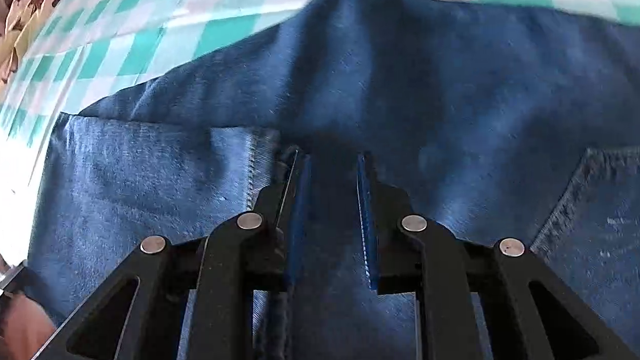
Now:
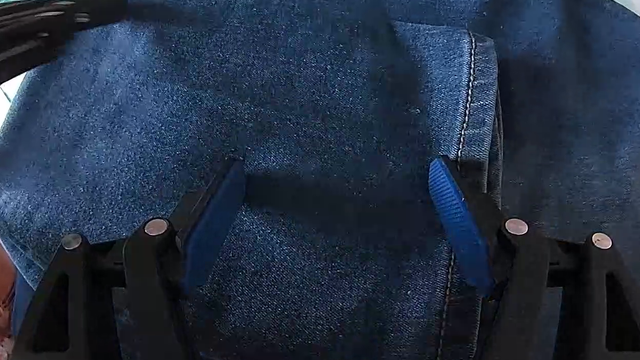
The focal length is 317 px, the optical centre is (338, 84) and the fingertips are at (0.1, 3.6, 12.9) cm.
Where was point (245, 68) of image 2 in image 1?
[135, 184]
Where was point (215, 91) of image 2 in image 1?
[122, 202]
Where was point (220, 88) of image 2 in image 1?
[125, 200]
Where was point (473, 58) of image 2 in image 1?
[253, 153]
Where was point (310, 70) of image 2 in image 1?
[164, 180]
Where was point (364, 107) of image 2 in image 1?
[193, 203]
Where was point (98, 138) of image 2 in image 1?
[78, 239]
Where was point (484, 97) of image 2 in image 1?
[260, 184]
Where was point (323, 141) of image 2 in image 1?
[173, 229]
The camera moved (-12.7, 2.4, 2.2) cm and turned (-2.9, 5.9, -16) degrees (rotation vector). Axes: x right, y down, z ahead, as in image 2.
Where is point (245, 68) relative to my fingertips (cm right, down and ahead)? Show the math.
Same point in image 1: (135, 184)
Lens distortion: too large to triangulate
Depth by eye: about 13.9 cm
Right of the camera = (x - centre x) * depth / focal length = (245 - 338) * 13.9 / 317 = -4.1 cm
Down from the camera = (y - centre y) * depth / focal length = (68 - 84) * 13.9 / 317 = -0.7 cm
From the fingertips = (right, down, depth) - fingertips = (-4.1, -0.7, 13.9) - (0.1, 3.6, 12.9) = (-4.2, -4.3, 1.0) cm
Would the fingertips close on that exact spot? no
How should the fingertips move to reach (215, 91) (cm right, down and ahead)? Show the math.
Same point in image 1: (122, 202)
Lens distortion: too large to triangulate
Depth by eye: about 13.5 cm
Right of the camera: about -5.5 cm
Down from the camera: about 0.3 cm
From the fingertips = (right, down, depth) - fingertips = (-5.5, 0.3, 13.5) - (0.1, 3.6, 12.9) = (-5.6, -3.3, 0.6) cm
Would the fingertips close on that exact spot? no
